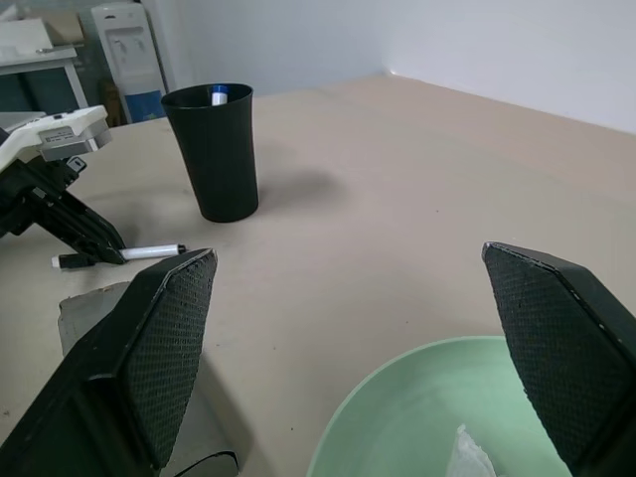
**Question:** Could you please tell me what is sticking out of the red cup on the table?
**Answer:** The cup is actually black; a blue-and-white item sticks out.

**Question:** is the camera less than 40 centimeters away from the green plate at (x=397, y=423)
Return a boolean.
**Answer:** True

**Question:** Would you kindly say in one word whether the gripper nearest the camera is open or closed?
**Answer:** Open

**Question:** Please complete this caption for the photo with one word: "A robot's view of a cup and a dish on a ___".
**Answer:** Table

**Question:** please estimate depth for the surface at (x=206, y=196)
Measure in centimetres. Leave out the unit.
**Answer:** 34.8

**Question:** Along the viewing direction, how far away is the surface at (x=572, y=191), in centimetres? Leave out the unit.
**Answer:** 36.4

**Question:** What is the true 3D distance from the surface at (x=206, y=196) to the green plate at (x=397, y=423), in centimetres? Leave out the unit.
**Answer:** 24.6

